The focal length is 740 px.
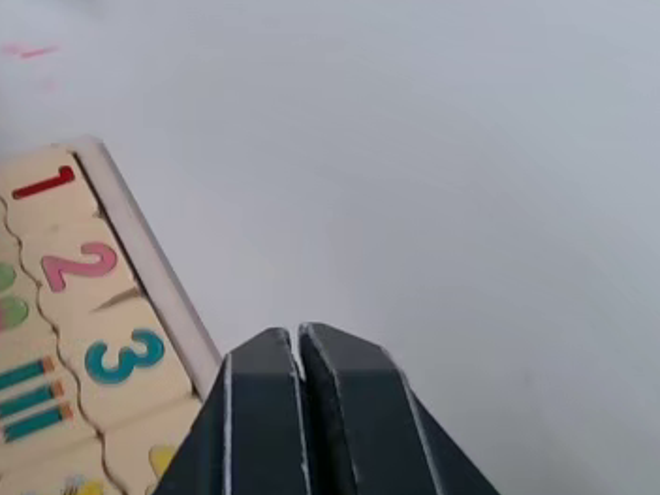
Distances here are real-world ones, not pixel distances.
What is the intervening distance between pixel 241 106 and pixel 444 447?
22.0 cm

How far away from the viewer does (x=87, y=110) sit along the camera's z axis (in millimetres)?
268

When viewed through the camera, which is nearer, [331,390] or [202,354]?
[331,390]

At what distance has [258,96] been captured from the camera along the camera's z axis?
0.28 m

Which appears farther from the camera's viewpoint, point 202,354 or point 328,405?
point 202,354

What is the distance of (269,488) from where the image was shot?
63 millimetres

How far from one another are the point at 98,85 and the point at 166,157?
5.1 centimetres

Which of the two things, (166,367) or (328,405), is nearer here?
(328,405)

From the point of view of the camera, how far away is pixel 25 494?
0.16 meters

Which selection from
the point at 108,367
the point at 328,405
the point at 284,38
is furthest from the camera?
the point at 284,38

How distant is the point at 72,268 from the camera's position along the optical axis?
21.0 centimetres

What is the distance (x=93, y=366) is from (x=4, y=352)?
25 millimetres

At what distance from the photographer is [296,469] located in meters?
0.07

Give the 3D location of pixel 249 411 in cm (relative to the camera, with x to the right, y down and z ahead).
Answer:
(-0.8, 1.6, 7.1)

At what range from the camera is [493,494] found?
0.07m

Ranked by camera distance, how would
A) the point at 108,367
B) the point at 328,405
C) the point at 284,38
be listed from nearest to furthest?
the point at 328,405
the point at 108,367
the point at 284,38

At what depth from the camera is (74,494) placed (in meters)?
0.16

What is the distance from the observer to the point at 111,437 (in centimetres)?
17.3

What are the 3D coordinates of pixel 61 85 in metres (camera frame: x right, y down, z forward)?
(-0.103, -0.062, 0.277)

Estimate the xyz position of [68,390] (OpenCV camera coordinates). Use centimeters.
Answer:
(-6.7, 3.7, 18.2)

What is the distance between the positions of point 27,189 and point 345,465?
197 millimetres

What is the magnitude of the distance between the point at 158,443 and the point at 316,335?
3.96 inches

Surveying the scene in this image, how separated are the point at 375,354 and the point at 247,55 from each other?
0.765 ft
